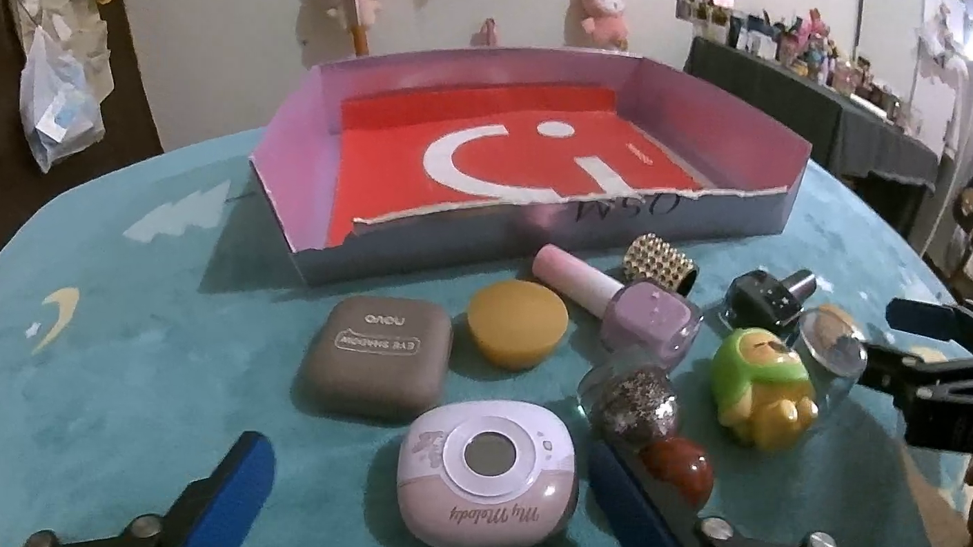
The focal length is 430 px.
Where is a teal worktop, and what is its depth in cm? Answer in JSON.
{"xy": [109, 378], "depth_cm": 16.3}
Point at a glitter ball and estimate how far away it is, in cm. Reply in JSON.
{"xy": [637, 409], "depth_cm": 11.5}
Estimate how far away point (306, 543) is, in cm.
11.4
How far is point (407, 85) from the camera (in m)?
0.33
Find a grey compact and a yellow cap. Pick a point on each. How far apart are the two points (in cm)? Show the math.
Grey compact: pixel (376, 361), depth ≈ 14.2 cm
Yellow cap: pixel (519, 325), depth ≈ 15.2 cm
Gap in the image plane ≈ 5.2 cm
Depth gap = 15.2 - 14.2 = 1.0 cm
Distance = √(gap in the image plane² + depth gap²) = √(5.2² + 1.0²) = 5.3 cm
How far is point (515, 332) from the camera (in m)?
0.15
